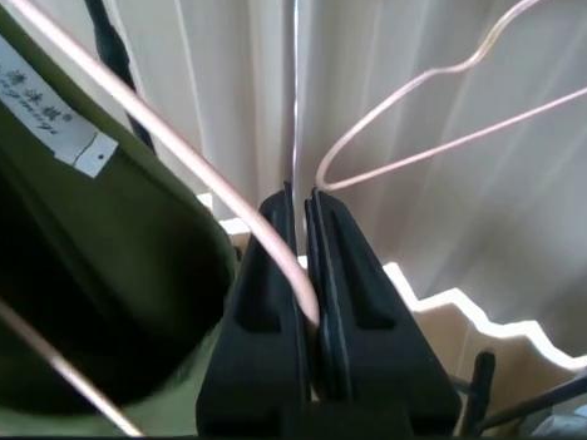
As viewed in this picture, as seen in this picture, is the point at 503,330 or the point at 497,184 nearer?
the point at 497,184

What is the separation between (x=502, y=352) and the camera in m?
1.06

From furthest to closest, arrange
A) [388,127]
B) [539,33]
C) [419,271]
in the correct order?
[419,271] > [388,127] > [539,33]

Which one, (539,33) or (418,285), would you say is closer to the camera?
(539,33)

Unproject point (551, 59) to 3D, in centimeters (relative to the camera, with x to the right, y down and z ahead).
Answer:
(32.5, -20.2, 53.2)

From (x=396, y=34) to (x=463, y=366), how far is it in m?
0.84

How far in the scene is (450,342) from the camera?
107.8cm

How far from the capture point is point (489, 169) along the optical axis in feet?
2.33

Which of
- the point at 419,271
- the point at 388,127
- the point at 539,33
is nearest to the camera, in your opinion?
the point at 539,33

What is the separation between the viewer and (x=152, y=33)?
27.56 inches

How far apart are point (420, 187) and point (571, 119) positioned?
26.3 centimetres

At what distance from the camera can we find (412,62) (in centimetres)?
59.2

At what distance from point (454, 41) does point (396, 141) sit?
199 mm

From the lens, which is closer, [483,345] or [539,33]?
[539,33]

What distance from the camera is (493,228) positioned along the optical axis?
826mm

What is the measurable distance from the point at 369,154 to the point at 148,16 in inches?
17.74

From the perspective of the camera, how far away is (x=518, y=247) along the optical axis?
0.85 m

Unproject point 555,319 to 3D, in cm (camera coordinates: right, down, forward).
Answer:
(61.9, 23.5, 99.6)

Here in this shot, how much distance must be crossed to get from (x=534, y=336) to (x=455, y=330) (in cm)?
18.5

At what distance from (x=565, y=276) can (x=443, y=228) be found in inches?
10.46

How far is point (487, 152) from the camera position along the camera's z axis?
68.1 centimetres

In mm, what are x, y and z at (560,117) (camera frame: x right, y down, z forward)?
(375, -145, 594)

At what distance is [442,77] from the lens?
0.60 meters
